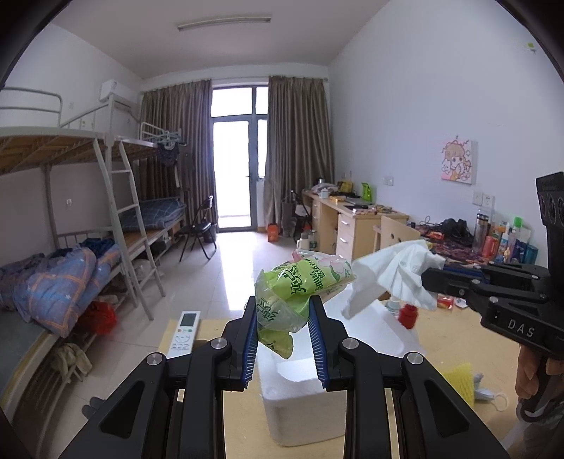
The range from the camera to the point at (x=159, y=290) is 1.9 m.
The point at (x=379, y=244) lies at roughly 1.3 m from the camera.
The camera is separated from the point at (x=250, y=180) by 3.6 m.
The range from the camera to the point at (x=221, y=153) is 3.3 m.
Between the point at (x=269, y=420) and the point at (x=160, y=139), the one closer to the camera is the point at (x=269, y=420).
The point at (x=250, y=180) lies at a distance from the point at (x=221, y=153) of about 0.7 m.
